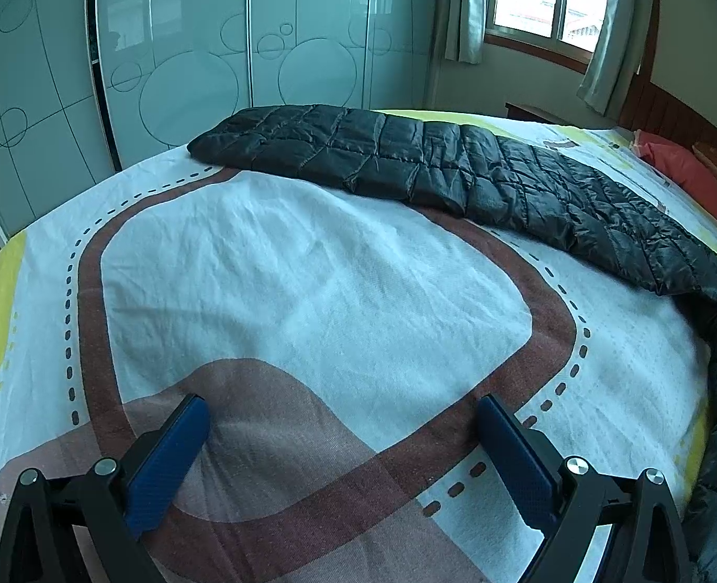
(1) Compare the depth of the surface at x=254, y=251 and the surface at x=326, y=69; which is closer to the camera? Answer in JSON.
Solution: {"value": "surface at x=254, y=251"}
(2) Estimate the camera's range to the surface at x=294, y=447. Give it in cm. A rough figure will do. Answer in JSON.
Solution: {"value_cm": 9}
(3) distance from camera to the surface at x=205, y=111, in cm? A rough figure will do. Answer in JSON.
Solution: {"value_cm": 125}
